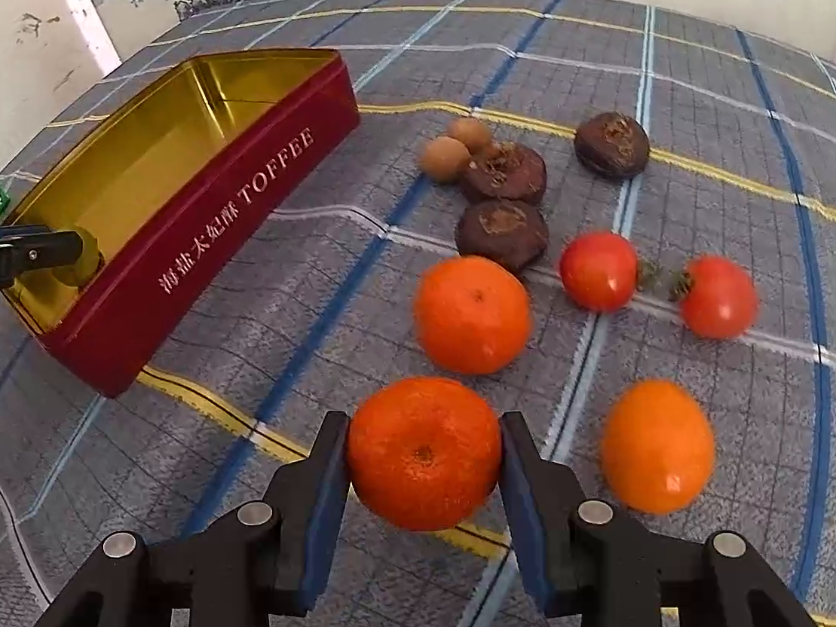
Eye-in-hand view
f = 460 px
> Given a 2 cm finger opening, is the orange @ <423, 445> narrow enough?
No.
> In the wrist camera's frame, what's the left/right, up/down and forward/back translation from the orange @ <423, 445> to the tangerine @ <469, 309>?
1.5 cm to the right, 2.8 cm up, 5.5 cm forward.
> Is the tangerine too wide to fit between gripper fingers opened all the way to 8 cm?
No.
